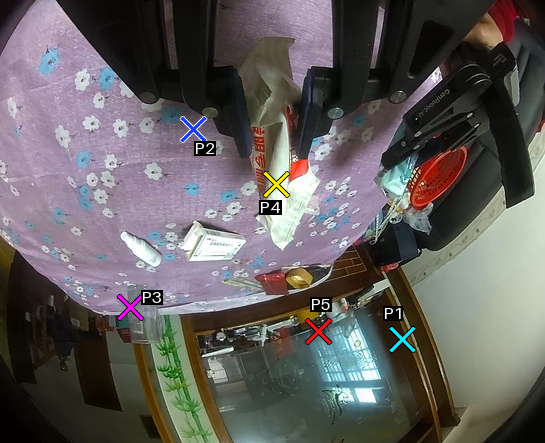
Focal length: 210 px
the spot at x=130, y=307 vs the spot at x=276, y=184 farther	The spot at x=130, y=307.
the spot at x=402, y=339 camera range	101.3 centimeters.
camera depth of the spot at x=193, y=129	19.4 centimeters.
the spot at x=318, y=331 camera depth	103.0 centimeters.
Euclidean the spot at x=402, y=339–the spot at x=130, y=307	151.1 centimeters.
